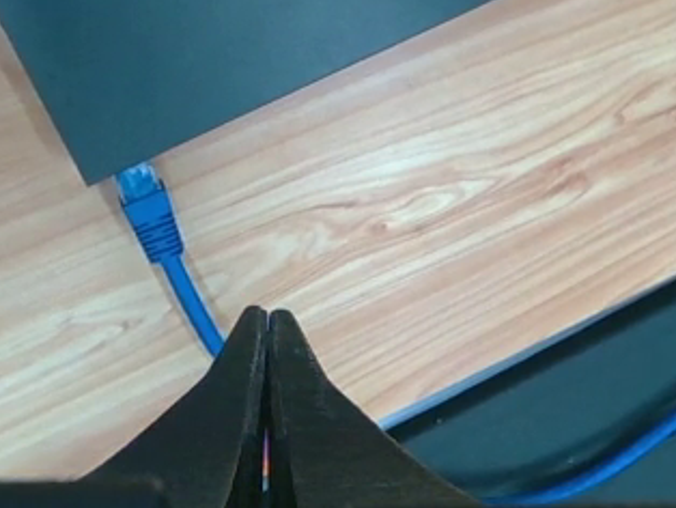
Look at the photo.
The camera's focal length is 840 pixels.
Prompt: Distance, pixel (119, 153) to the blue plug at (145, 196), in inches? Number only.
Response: 0.8

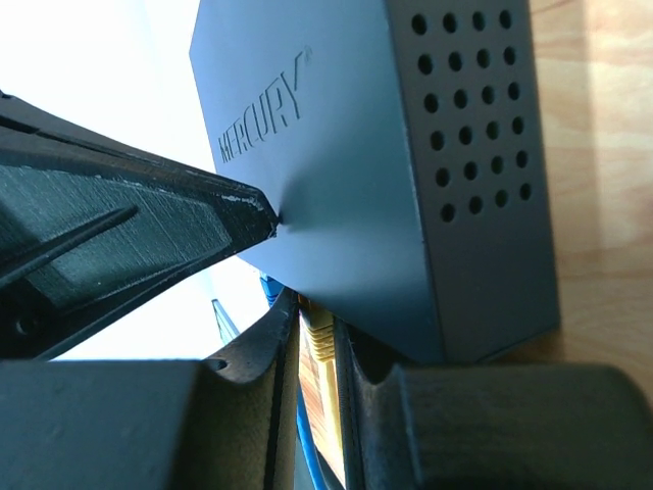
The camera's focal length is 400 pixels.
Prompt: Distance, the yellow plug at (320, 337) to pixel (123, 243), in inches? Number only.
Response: 2.6

